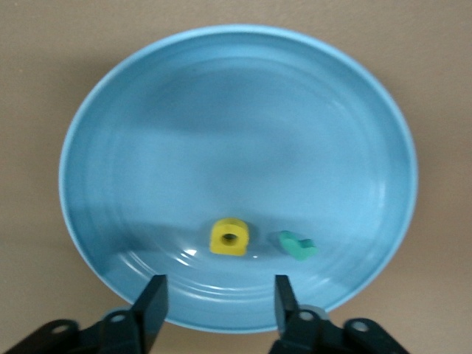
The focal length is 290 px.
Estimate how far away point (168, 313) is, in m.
0.203
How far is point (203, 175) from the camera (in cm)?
17.5
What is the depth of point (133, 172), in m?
0.171
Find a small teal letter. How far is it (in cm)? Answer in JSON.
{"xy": [297, 245], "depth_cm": 19.4}
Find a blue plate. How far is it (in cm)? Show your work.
Position in the image: (237, 88)
Edges: (59, 179), (417, 179)
Size in the image = 417 - 59 = 358 px
Actual size: about 19.0 cm
Depth = focal length * actual size / size in the image = 290 * 19.0 / 358 = 15.4 cm
